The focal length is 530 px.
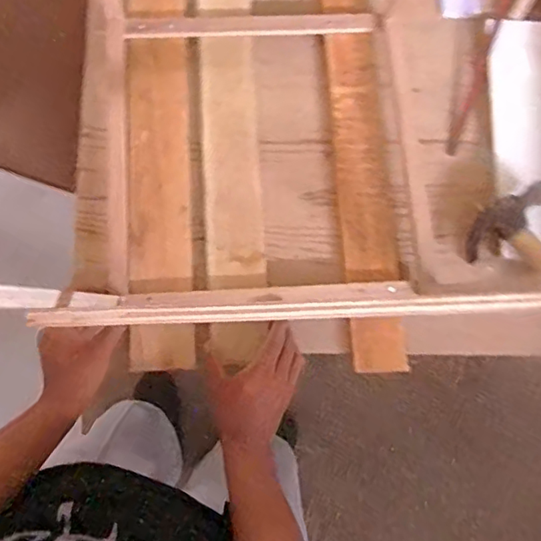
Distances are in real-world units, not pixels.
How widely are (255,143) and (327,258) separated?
0.591ft

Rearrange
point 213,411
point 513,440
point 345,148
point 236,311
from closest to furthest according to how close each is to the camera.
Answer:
1. point 236,311
2. point 513,440
3. point 213,411
4. point 345,148

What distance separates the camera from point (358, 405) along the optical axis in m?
0.662

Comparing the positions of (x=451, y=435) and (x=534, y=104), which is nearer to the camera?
(x=451, y=435)

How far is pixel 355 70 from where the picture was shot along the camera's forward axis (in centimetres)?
73.2

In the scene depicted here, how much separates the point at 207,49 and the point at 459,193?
0.393 metres

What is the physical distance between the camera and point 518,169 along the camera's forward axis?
72.6 cm

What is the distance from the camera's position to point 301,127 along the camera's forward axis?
72.1cm

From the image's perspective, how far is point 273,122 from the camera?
0.713m

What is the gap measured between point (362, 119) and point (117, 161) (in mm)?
330

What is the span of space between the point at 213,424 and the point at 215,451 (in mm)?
29

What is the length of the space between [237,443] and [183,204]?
300 millimetres

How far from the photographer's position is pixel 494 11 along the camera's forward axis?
2.525 ft

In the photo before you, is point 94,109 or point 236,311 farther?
point 94,109

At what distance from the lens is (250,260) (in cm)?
68.8

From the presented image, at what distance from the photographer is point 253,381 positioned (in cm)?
65.6

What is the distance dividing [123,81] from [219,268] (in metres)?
0.280

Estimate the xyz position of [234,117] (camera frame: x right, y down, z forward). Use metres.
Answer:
(-0.050, -0.206, 0.701)

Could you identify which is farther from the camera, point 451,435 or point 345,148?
point 345,148

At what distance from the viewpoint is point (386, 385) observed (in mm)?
671

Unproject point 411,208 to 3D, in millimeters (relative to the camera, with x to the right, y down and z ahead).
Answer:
(175, -81, 697)

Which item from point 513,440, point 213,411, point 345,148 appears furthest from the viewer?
point 345,148

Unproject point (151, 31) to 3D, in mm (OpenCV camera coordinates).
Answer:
(-163, -326, 691)
